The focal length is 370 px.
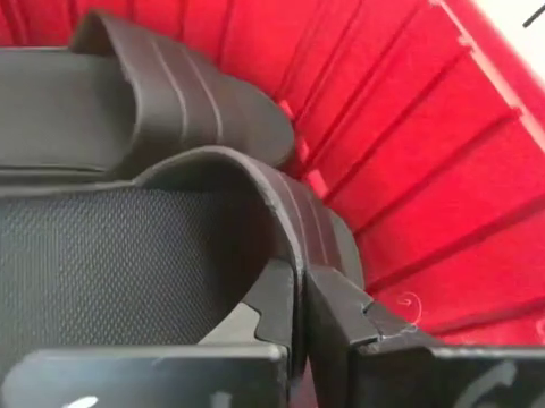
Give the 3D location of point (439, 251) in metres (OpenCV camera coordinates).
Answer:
(0.083, 0.023, 0.185)

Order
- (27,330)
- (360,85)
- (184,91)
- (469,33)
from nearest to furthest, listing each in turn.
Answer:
(27,330), (469,33), (184,91), (360,85)

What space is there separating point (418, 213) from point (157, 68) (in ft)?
0.50

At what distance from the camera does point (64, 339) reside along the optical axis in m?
0.13

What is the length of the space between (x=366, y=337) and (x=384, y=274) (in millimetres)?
175

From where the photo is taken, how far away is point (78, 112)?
191mm

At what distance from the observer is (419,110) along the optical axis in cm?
18.1

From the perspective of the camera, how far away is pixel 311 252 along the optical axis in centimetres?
10.7

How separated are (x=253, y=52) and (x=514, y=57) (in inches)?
6.65

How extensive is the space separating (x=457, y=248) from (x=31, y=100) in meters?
0.22

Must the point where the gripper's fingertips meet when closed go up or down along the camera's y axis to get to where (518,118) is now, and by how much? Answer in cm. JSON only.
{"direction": "up", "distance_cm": 5.1}

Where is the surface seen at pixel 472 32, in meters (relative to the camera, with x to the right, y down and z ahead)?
(0.081, -0.069, 0.150)

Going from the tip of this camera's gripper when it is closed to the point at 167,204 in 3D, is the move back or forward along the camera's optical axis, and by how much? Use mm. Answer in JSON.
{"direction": "forward", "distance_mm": 46}

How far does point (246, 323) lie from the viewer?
0.211 feet

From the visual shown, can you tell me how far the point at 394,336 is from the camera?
61 mm

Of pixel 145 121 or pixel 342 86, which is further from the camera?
pixel 342 86

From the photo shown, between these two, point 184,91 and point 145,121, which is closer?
point 145,121

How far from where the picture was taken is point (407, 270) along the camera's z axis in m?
0.21

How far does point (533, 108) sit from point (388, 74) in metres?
0.07

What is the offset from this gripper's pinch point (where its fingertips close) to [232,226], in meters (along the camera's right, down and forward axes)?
(-0.024, -0.009, 0.052)

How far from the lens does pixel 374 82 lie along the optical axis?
0.20 meters

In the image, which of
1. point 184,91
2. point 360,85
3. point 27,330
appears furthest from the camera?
point 360,85

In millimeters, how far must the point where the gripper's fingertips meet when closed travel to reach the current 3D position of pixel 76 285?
87

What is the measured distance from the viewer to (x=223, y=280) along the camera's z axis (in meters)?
0.15

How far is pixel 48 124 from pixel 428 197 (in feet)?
0.64

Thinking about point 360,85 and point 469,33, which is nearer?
point 469,33

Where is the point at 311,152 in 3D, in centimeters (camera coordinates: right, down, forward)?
(2.8, -3.7, 26.5)
